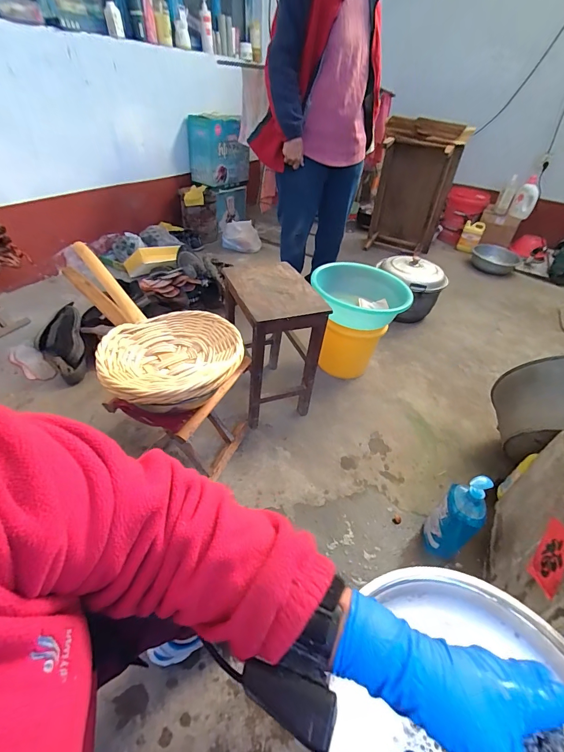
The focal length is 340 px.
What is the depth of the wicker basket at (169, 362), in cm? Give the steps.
Edges: (95, 369), (244, 354)
Real size ≈ 33.1 cm
Size in pixels = √((244 − 95)² + (369 − 354)²) = 150 px
Depth = focal length × real size ÷ size in pixels = 340 × 33.1 ÷ 150 = 75.0 cm
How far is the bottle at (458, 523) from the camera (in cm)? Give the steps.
Edges: (487, 476), (430, 554)
Real size ≈ 24.5 cm
Size in pixels = √((487 − 430)² + (554 − 476)²) = 97 px
Depth = focal length × real size ÷ size in pixels = 340 × 24.5 ÷ 97 = 85.9 cm
